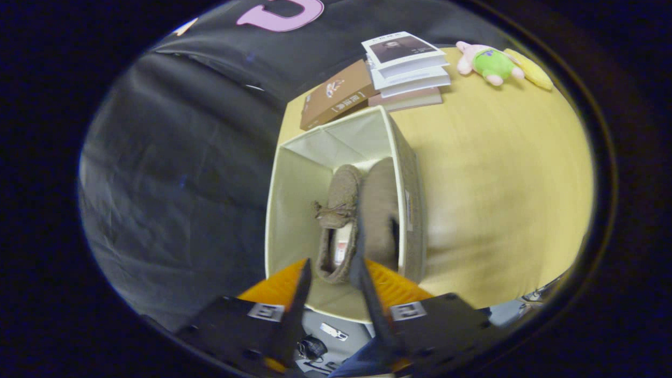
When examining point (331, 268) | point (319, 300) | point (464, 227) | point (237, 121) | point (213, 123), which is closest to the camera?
point (319, 300)

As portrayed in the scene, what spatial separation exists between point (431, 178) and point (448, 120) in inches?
6.14

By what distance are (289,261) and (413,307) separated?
0.829 ft

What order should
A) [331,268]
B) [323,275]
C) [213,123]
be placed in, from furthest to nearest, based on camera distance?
[213,123] → [331,268] → [323,275]

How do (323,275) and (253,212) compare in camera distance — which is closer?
(323,275)

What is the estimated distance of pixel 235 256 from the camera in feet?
1.924

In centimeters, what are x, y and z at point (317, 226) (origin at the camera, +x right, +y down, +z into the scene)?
(-3.8, 8.7, 34.6)

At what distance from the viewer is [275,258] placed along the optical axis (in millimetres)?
249

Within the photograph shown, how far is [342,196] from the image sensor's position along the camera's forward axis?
0.332 meters

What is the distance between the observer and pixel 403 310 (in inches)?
2.35

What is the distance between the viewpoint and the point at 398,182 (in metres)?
0.148

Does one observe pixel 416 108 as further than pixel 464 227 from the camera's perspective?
Yes

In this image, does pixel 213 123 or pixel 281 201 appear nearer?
pixel 281 201

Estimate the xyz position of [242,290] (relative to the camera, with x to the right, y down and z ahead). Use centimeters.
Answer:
(-40.6, 49.4, 55.4)

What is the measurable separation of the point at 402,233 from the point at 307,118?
487 millimetres

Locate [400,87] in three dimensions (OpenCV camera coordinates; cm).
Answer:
(13.7, -25.6, 30.4)

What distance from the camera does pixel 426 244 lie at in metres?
0.263

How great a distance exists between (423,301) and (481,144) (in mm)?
330

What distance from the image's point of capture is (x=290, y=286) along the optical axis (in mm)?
98

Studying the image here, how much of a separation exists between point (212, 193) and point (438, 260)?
760 millimetres

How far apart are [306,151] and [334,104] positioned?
196 mm

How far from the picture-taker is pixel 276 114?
841 millimetres

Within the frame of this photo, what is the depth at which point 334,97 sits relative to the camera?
16.47 inches
